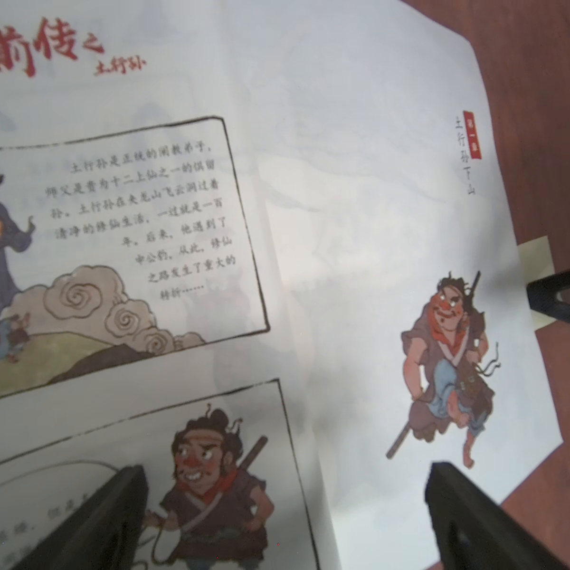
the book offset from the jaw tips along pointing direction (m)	0.036
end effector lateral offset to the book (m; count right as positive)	-0.037
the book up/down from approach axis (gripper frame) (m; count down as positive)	-0.047
